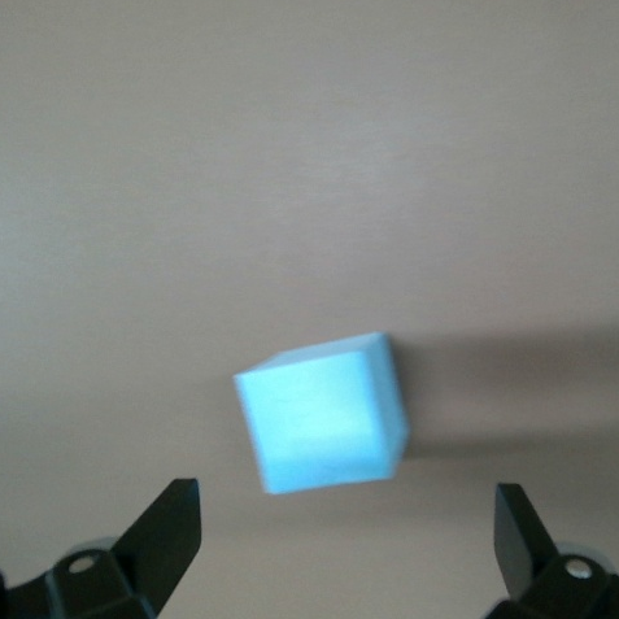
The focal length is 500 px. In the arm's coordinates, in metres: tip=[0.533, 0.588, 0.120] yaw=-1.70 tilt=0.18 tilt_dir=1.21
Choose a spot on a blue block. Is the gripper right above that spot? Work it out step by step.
Blue block: pixel (322, 404)
Where the gripper would land: (382, 434)
Gap right in the image ≈ -0.026 m
Gap up in the image ≈ 0.013 m
Image right, in the arm's axes = (cos(yaw), sin(yaw)) = (cos(-1.70), sin(-1.70)) = (-0.129, -0.992)
Image up, in the arm's axes = (-sin(yaw), cos(yaw)) = (0.992, -0.129)
Move = gap right × image right + gap up × image up = -0.026 × (-0.129, -0.992) + 0.013 × (0.992, -0.129) = (0.016, 0.024) m
Goal = tip + move = (0.533, 0.588) + (0.016, 0.024) = (0.549, 0.612) m
Length of the move = √(0.016² + 0.024²) = 0.029 m
Lined up (within 0.02 m)? 0.029 ≥ 0.02, so no
